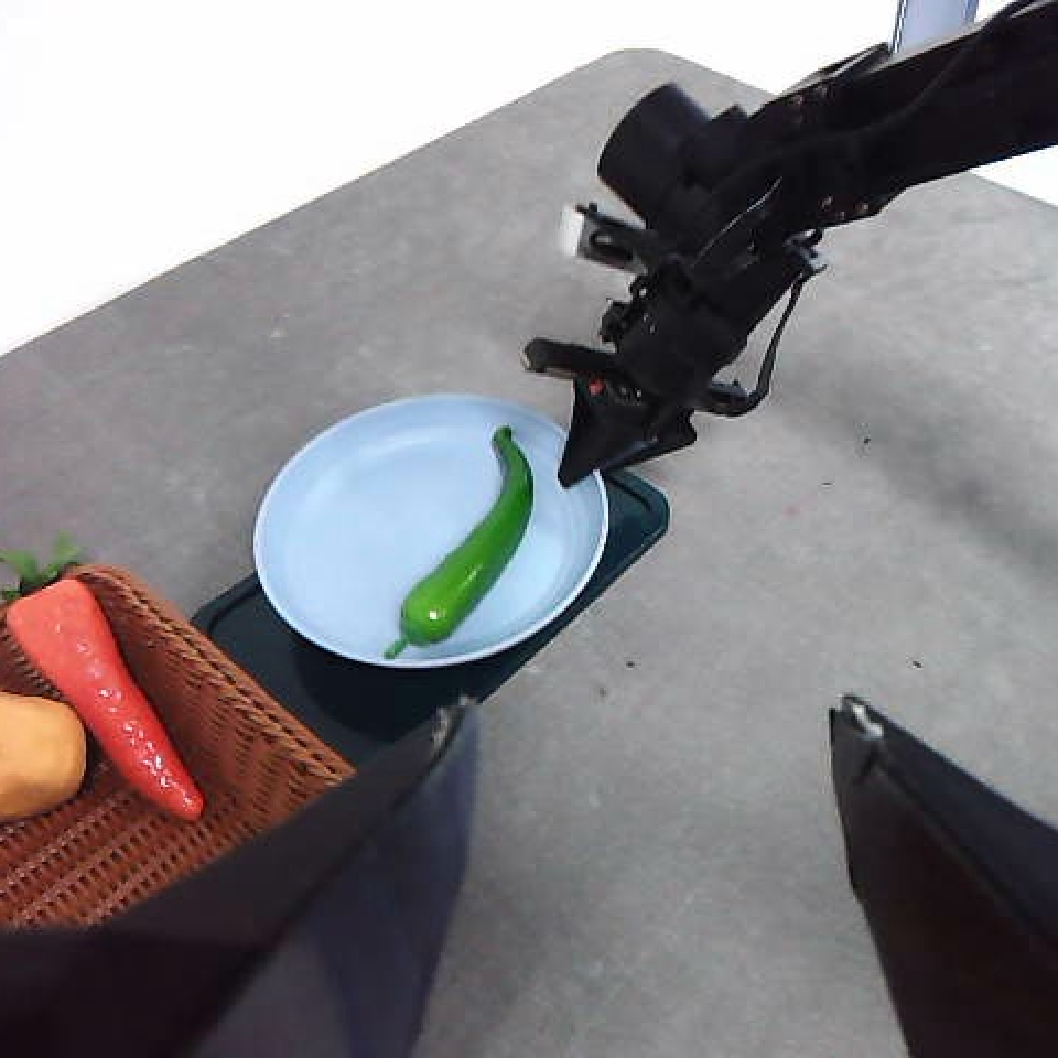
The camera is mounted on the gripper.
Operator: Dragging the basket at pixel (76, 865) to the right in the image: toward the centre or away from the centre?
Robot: toward the centre
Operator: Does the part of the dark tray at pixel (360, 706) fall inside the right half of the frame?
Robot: no
